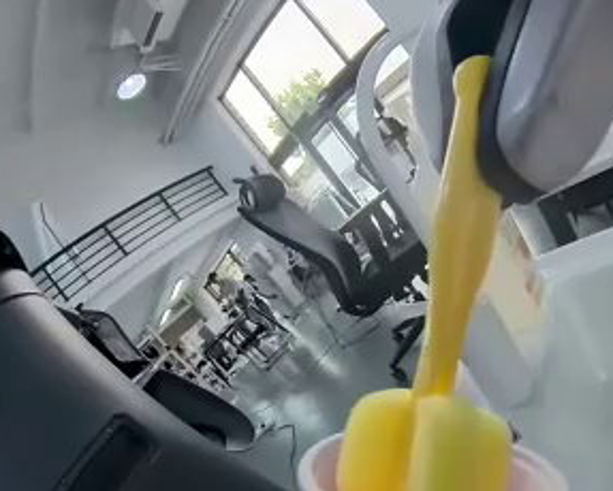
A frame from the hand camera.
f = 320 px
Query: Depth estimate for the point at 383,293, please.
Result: The camera is 4.4 ft from the point at 383,293.
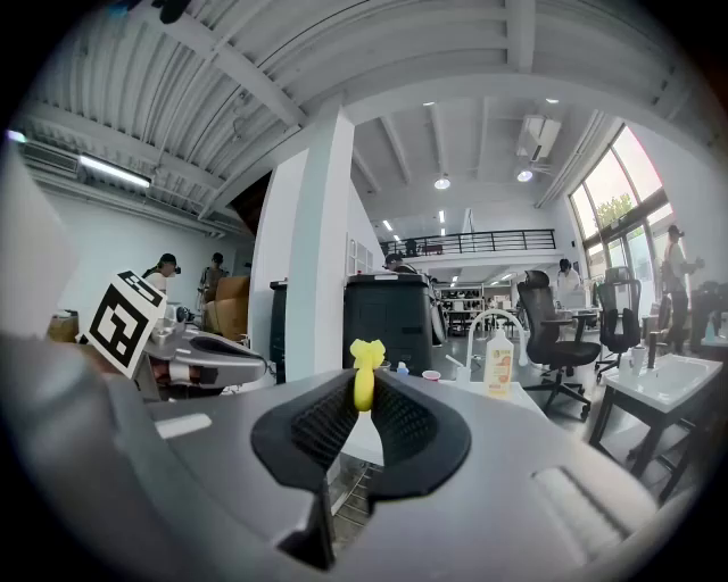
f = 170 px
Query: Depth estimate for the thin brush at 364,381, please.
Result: The camera is 0.3 ft from the thin brush at 364,381.
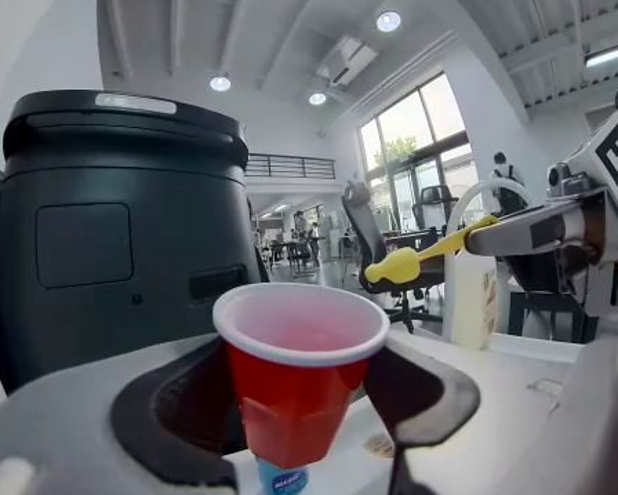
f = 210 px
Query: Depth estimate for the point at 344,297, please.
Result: The camera is 0.4 ft from the point at 344,297.
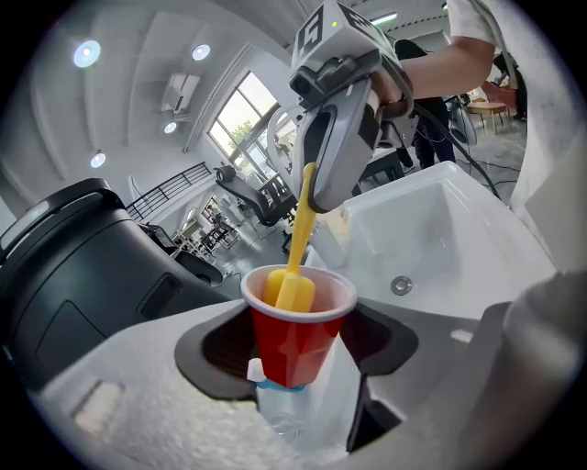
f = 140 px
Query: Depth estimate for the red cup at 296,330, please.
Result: The camera is 0.2 ft from the red cup at 296,330.
